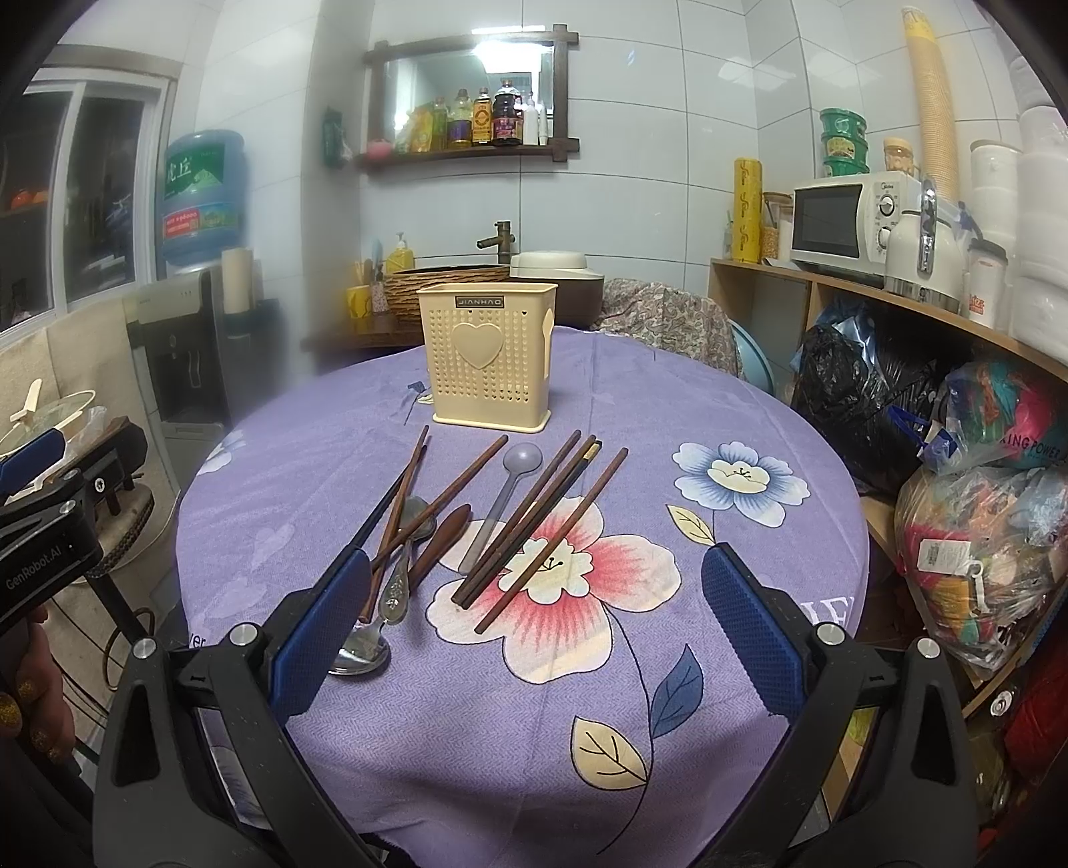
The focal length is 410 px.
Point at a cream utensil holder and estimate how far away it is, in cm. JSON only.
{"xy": [487, 336], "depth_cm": 41.1}
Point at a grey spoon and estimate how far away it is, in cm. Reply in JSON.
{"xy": [524, 456], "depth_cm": 37.8}
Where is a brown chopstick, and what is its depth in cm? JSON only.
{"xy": [602, 480], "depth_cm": 35.9}
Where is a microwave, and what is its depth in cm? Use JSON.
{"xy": [847, 218], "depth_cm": 65.6}
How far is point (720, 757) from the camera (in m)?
0.135
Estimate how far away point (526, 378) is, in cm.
42.6
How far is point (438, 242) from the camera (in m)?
1.314
